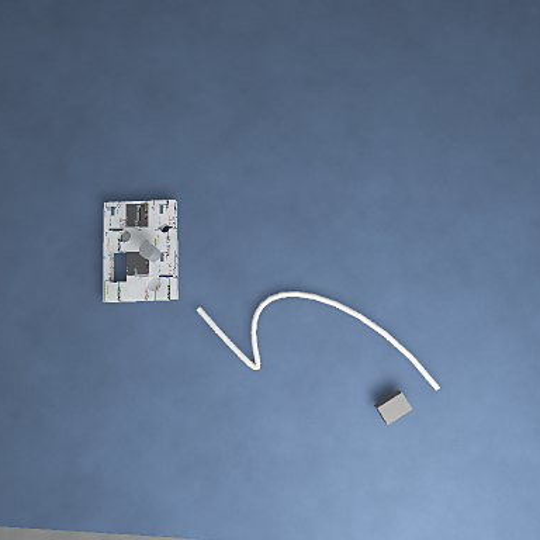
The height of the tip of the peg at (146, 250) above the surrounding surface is 32 mm.
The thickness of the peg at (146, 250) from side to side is 17 mm.
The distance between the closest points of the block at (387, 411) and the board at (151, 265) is 269 mm.
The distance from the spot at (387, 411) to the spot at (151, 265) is 328 mm.
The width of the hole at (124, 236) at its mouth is 15 mm.
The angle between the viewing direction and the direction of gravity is 8°.
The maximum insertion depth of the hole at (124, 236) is 9 mm.
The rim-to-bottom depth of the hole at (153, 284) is 5 mm.
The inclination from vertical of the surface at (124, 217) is 90°.
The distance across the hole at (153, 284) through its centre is 17 mm.
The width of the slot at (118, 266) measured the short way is 20 mm.
